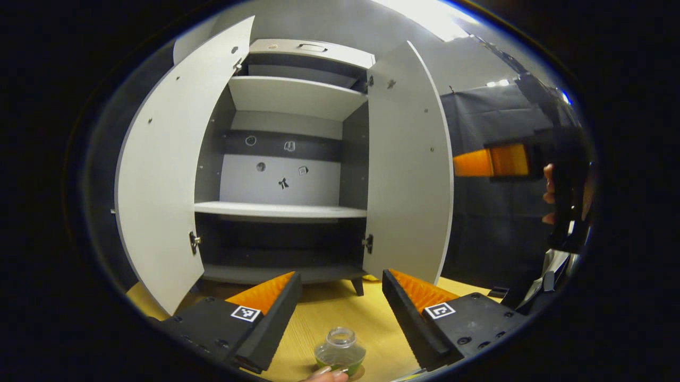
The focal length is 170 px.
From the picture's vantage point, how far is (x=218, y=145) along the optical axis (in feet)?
1.522

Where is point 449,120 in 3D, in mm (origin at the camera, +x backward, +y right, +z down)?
(-1057, 899, -676)

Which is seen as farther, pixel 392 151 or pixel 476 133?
pixel 476 133

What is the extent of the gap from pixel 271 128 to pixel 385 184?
0.542m

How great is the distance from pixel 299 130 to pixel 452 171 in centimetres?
62.6

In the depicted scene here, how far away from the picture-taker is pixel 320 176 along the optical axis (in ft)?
2.346

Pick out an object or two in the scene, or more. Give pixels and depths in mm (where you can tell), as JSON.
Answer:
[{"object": "cabinet", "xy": [287, 175], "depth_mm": 662}, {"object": "bottle", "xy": [340, 351]}, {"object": "wooden counter", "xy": [329, 310], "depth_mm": 403}]

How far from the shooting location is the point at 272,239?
2.027 feet

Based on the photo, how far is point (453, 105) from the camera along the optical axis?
3.347 feet

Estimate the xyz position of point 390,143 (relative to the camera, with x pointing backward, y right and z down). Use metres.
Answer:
(-0.394, 0.129, -0.142)

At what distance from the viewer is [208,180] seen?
428mm

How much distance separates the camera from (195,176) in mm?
320

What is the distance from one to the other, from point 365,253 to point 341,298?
21.9 cm

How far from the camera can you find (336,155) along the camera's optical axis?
737 mm

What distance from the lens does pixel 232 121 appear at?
0.564 m

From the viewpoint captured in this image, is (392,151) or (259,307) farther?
(392,151)

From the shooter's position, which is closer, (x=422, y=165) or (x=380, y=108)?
(x=422, y=165)

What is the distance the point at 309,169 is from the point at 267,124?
0.293 m
